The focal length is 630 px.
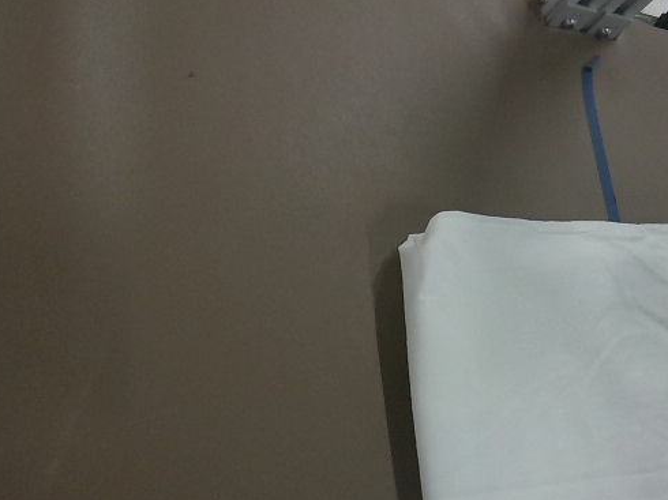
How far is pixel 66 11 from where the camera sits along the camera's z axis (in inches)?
13.22

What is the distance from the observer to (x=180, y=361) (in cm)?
29.1

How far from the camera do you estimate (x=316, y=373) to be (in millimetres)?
311

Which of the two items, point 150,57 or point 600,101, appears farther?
point 600,101

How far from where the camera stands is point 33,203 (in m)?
0.294

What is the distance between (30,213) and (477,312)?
232 millimetres

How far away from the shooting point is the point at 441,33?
1.394ft

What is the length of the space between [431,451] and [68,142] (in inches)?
9.18

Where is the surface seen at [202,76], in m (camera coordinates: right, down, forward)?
(-0.072, -0.094, 0.350)

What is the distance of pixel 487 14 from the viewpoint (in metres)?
0.447

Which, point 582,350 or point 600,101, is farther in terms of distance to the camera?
point 600,101

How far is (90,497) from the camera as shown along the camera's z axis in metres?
0.258

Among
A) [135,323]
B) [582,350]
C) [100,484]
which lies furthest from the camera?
[582,350]

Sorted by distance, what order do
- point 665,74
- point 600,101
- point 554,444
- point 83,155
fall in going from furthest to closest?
point 665,74 → point 600,101 → point 554,444 → point 83,155

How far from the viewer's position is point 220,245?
0.318 metres

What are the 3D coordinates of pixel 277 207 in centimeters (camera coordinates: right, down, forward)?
(-3.0, -2.2, 33.7)

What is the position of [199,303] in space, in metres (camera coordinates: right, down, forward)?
(-0.065, 0.026, 0.304)

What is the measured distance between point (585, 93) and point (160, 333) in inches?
13.31

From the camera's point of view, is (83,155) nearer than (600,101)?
Yes

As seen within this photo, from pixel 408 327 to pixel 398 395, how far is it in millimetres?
35

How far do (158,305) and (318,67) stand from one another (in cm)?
17.4

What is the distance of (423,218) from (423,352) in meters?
0.083

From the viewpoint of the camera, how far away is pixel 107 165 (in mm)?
313
